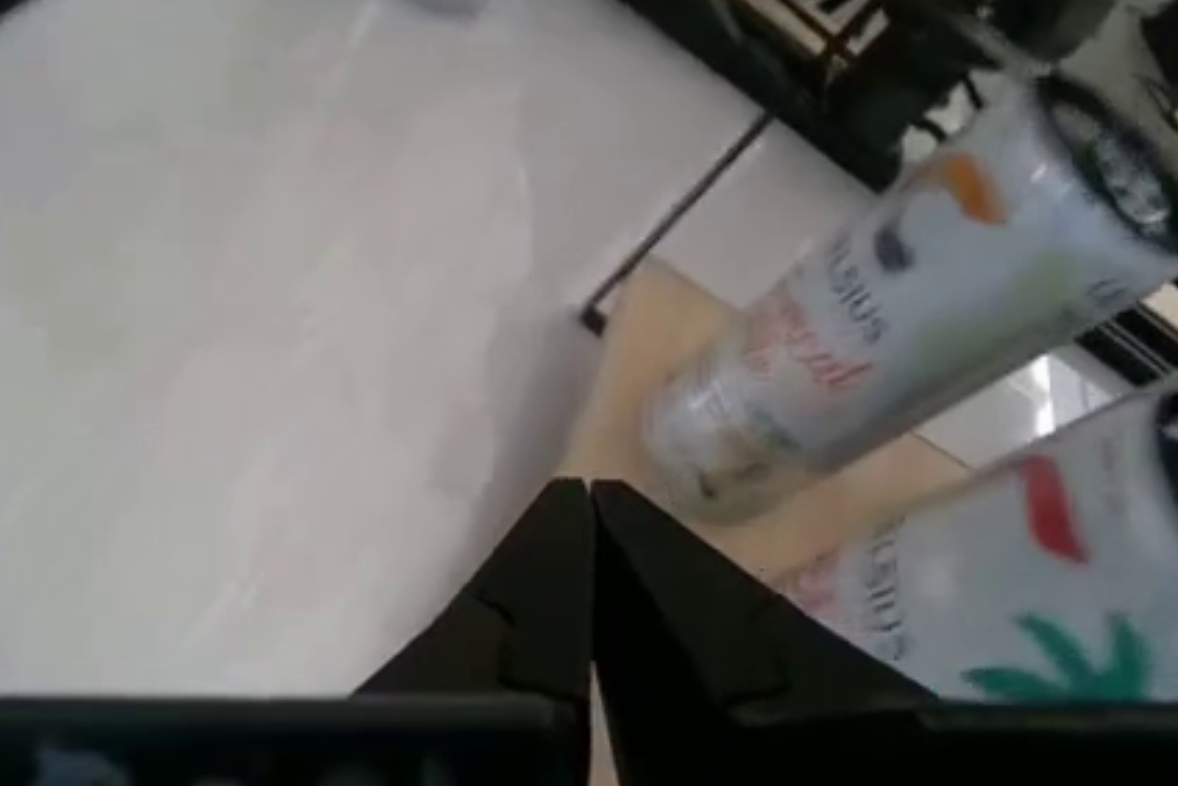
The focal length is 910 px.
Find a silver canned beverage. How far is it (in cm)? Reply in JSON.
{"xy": [1040, 224], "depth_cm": 19.3}
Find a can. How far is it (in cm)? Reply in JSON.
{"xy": [1140, 567], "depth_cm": 14.0}
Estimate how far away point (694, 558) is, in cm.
8.1
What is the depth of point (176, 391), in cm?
28.7
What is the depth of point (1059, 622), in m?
0.150
